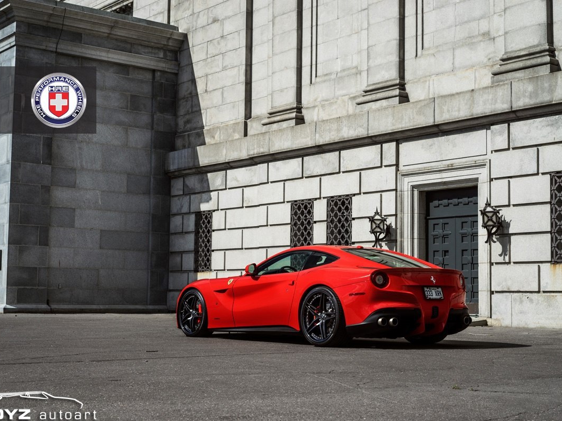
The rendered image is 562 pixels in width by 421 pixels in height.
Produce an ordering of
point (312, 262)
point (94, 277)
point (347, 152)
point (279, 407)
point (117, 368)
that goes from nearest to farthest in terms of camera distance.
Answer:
1. point (279, 407)
2. point (117, 368)
3. point (312, 262)
4. point (347, 152)
5. point (94, 277)

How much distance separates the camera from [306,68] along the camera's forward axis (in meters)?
22.0

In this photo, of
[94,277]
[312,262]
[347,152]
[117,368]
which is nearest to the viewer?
[117,368]

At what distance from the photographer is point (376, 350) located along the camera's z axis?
9.79 meters

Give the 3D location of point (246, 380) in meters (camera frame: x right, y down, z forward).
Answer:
(-0.28, 1.38, 6.70)

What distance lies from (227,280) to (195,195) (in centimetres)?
1339

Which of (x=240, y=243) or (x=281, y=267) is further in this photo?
(x=240, y=243)

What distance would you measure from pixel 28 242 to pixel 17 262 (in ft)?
2.03

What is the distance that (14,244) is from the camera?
73.4ft

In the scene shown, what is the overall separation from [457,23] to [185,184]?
10422 millimetres

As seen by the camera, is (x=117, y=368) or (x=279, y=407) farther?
(x=117, y=368)

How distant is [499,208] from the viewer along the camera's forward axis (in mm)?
16884

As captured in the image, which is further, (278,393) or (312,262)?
(312,262)

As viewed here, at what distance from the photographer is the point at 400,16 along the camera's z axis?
19.4m

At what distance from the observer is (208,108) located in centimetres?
2490

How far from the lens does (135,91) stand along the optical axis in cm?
2527

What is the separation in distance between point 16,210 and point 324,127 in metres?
8.71

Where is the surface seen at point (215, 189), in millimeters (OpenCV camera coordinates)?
(-1924, -628, 24338)

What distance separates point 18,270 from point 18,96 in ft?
15.7

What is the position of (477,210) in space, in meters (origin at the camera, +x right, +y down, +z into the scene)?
(4.26, -0.01, 17.78)

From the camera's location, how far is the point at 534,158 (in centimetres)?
1630

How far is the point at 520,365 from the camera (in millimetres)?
8167

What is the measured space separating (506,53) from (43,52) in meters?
12.9
